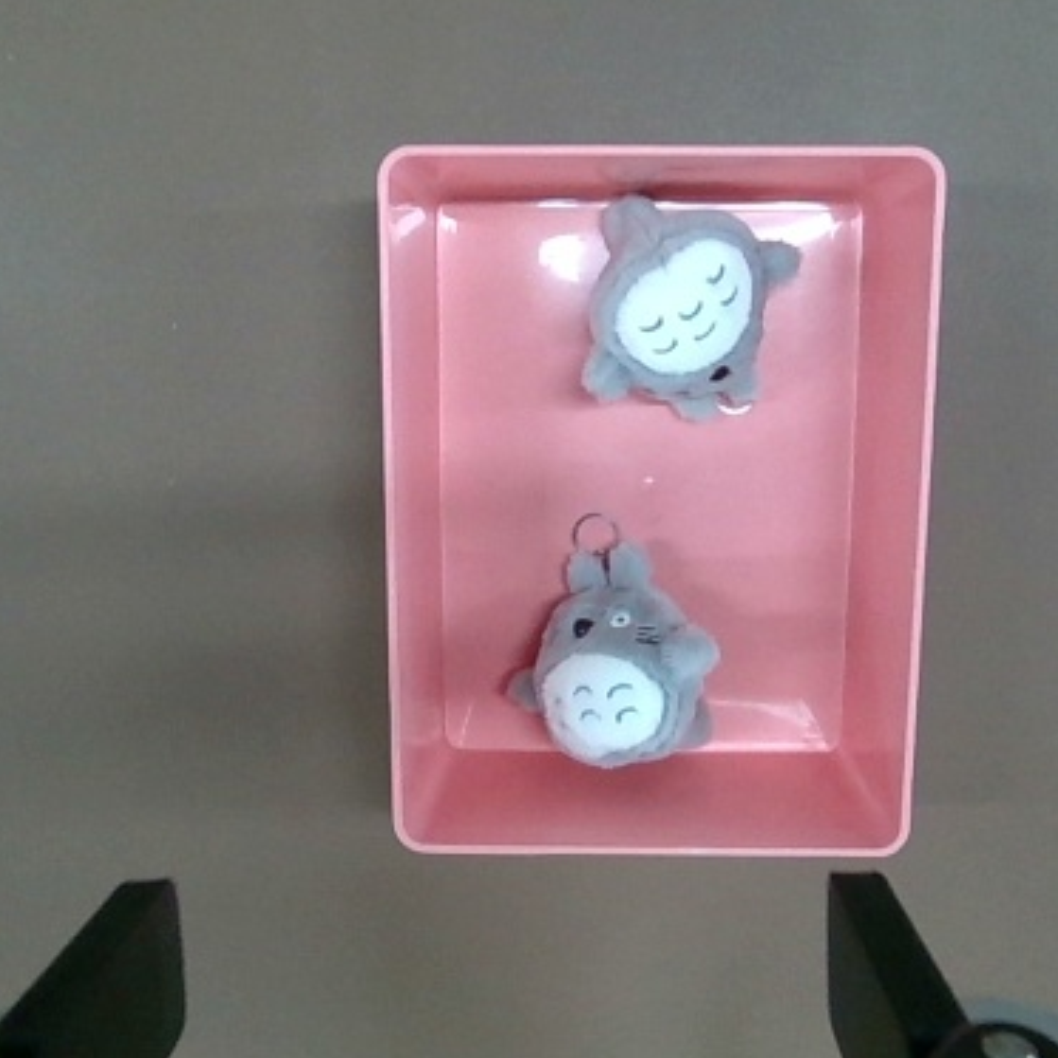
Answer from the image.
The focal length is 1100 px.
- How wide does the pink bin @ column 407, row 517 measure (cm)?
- around 24.5 centimeters
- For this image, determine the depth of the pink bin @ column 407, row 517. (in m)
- around 0.518 meters
